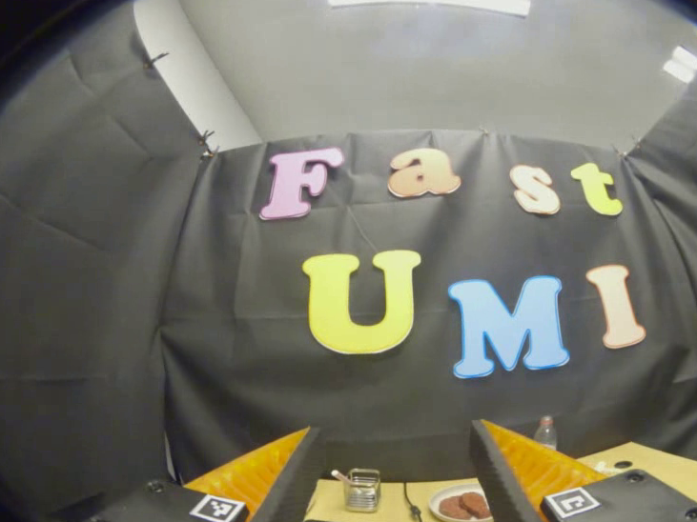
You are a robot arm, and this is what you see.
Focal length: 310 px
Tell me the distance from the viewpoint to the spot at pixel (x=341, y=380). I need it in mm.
779 millimeters
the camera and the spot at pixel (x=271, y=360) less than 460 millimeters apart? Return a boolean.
false
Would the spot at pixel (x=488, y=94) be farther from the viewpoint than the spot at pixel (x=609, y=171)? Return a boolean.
true
